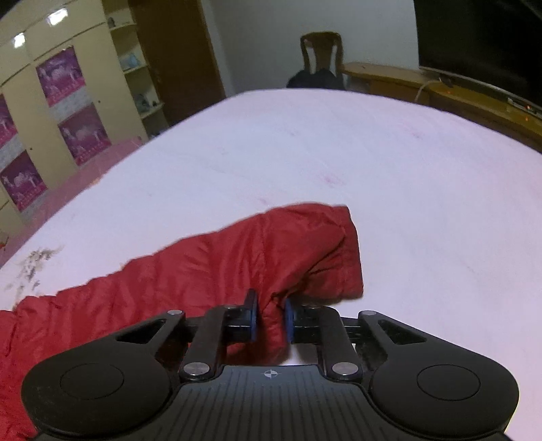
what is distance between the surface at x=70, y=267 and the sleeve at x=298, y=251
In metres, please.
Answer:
About 0.309 m, straight-line.
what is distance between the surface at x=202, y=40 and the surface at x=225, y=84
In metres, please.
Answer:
About 0.665 m, straight-line.
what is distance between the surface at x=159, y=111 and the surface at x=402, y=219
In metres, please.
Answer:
About 2.787 m, straight-line.
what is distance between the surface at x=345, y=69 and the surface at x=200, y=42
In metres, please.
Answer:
About 1.949 m, straight-line.
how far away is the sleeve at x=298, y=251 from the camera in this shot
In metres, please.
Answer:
The sleeve at x=298, y=251 sits about 0.138 m away.
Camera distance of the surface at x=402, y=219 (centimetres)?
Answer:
It's about 20.4 cm away.
